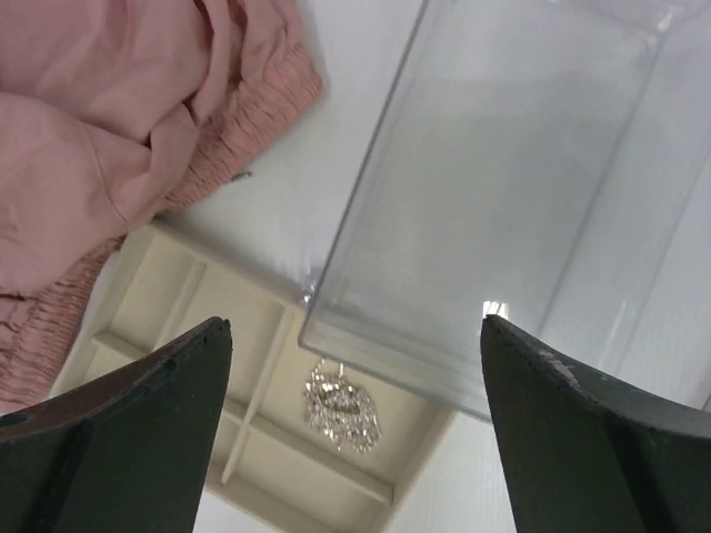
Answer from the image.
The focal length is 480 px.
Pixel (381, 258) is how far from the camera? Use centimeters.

30.7 cm or so.

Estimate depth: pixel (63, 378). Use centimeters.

Depth: 29.9 cm.

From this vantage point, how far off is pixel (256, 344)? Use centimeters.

Somewhere near 31.4 cm.

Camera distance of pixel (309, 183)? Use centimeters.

30.7 cm, roughly.

